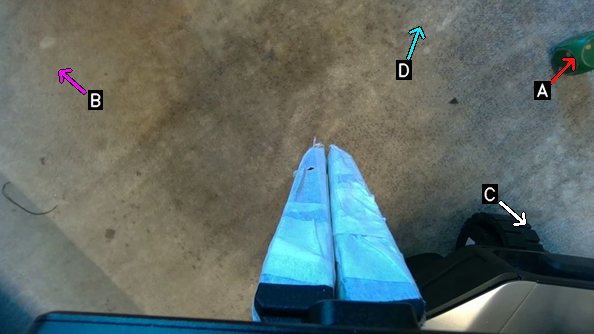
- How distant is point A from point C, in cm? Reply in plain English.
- Around 25.5 cm, point to point.
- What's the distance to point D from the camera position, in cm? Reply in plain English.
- That's 48.5 cm.
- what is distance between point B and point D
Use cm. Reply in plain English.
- The distance is about 59.6 cm.
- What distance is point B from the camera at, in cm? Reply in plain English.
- Maybe 50.7 cm.
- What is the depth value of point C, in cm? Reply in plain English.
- Estimated at 46.4 cm.
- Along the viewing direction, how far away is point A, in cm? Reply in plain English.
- That's 45.1 cm.
